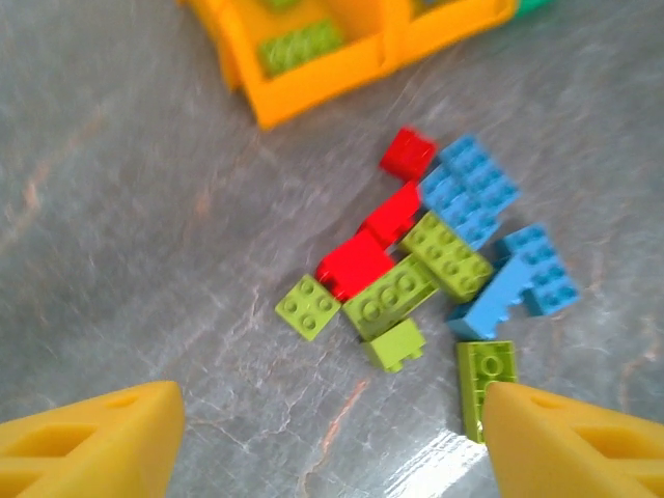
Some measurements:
To crop this photo so the red lego brick at 358,261 stays in but the small lime brick at 462,270 is cut off, which side should I trim from, right or left? right
When packing items in order from the camera's right side to its left side, would the gripper be packed before the small lime brick at 462,270? no
